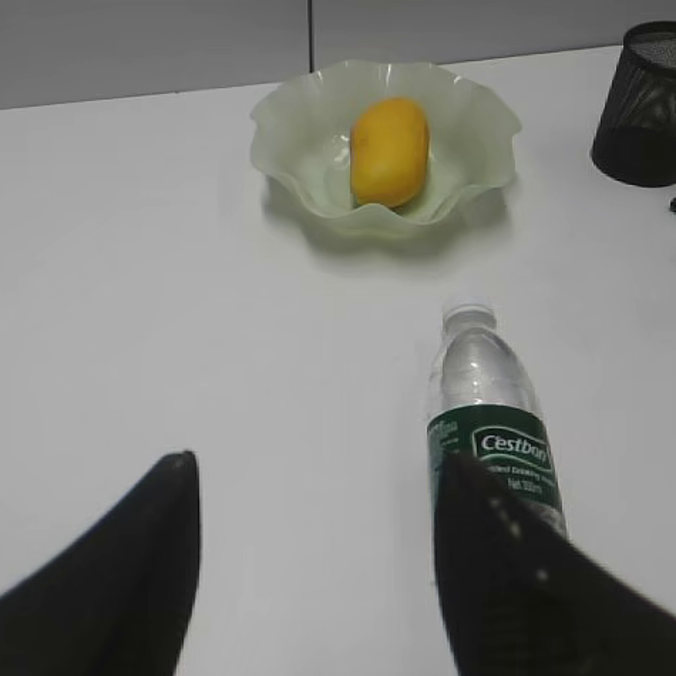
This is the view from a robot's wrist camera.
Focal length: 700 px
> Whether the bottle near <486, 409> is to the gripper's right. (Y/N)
Y
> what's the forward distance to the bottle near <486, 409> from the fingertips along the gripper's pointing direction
approximately 219 mm
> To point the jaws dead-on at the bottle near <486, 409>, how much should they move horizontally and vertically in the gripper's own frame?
right: 92 mm and down: 101 mm
